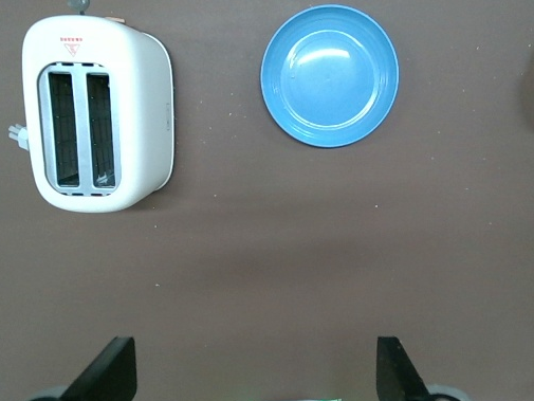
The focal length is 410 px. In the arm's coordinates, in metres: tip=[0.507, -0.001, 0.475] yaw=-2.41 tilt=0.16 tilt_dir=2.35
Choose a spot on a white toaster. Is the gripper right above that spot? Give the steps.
White toaster: pixel (97, 135)
Going straight down, the gripper lands at: (274, 155)
Error right in the picture ≈ -0.205 m
Error up in the picture ≈ 0.050 m
Picture right, in the arm's axes = (cos(yaw), sin(yaw)) = (cos(-2.41), sin(-2.41)) = (-0.744, -0.668)
Picture up, in the arm's axes = (-sin(yaw), cos(yaw)) = (0.668, -0.744)
Move = error right × picture right + error up × picture up = -0.205 × (-0.744, -0.668) + 0.050 × (0.668, -0.744) = (0.186, 0.100) m
New position = tip + move = (0.507, -0.001) + (0.186, 0.100) = (0.693, 0.099) m
Length of the move = √(0.186² + 0.100²) = 0.211 m
Lined up (within 0.02 m)? 0.211 ≥ 0.02, so no
